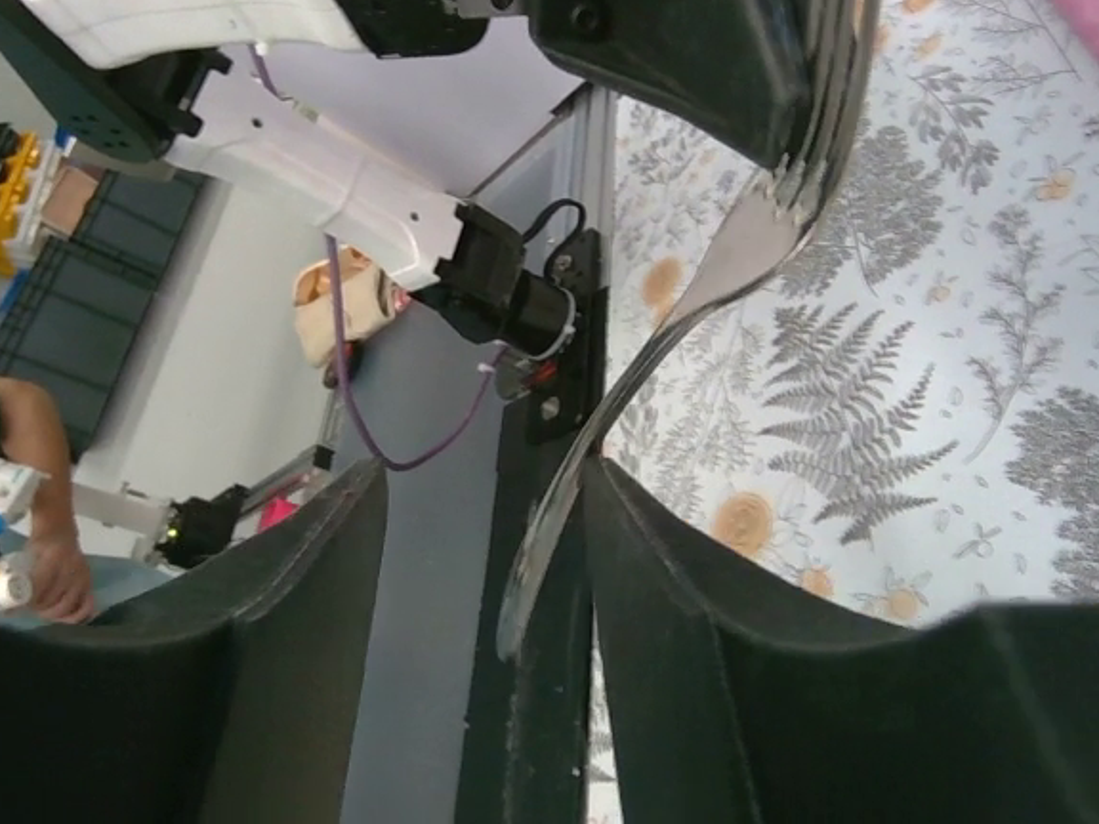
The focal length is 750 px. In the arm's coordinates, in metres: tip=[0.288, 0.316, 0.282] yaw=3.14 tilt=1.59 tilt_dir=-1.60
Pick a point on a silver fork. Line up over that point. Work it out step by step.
Silver fork: at (777, 212)
Spot straight below the gripper: (1042, 730)
Gap right in the picture ≈ 0.068 m, after correcting for the viewing angle (in raw pixels, the point is left of the landing spot)
Gap up in the picture ≈ 0.020 m
Picture right, in the arm's axes = (cos(yaw), sin(yaw)) = (cos(3.14), sin(3.14)) = (-1.000, 0.002)
Picture up, in the arm's axes = (-sin(yaw), cos(yaw)) = (-0.002, -1.000)
Move = gap right · picture right + gap up · picture up = 0.068 · (-1.000, 0.002) + 0.020 · (-0.002, -1.000) = (-0.068, -0.020) m
Goal = tip + move = (0.288, 0.316) + (-0.068, -0.020) = (0.220, 0.296) m
Distance to move = √((-0.068)² + (-0.020)²) = 0.071 m
Lined up to begin with (within 0.02 m)? 0.071 ≥ 0.02, so no
